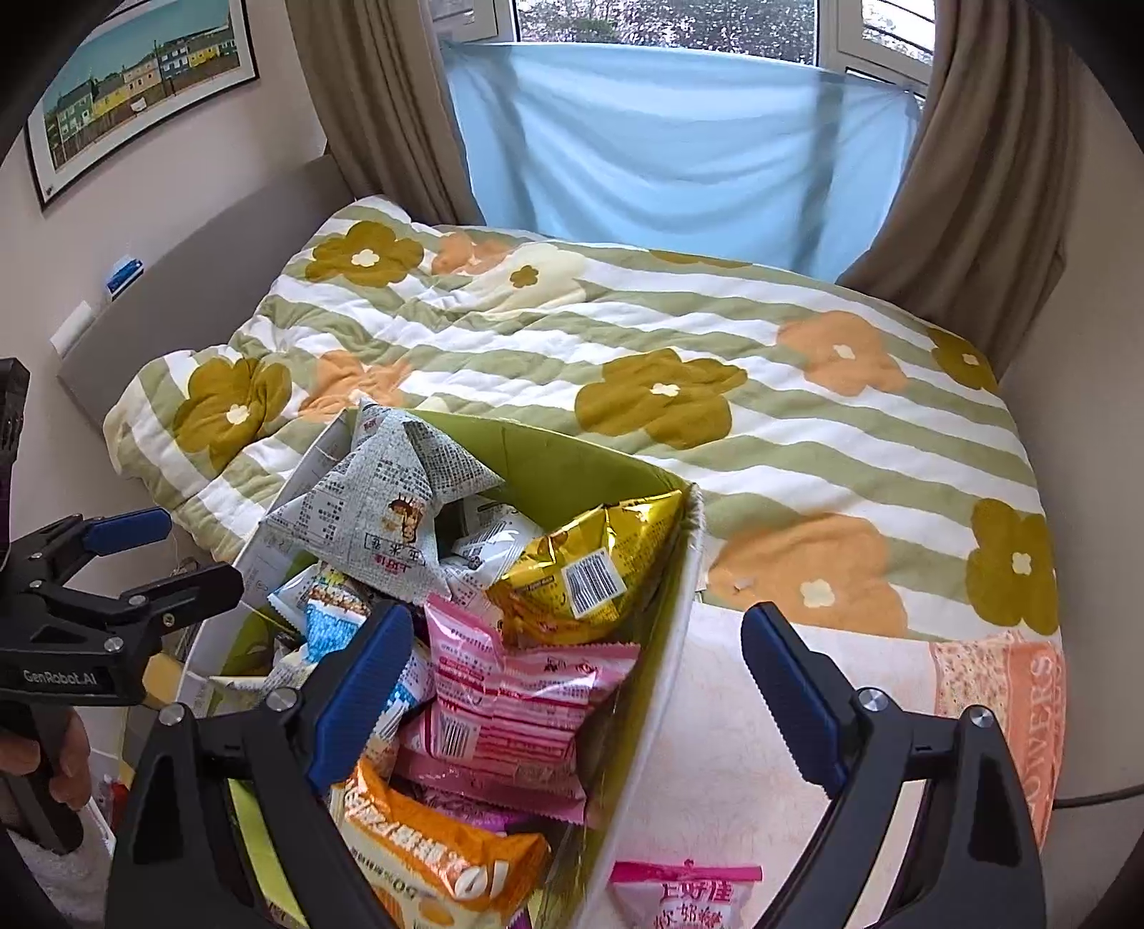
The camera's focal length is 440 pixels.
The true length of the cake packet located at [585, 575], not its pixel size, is 10 centimeters.
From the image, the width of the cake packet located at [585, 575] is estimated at 5 centimeters.
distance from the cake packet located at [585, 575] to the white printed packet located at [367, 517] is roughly 11 centimeters
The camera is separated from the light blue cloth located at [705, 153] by 89 centimeters.
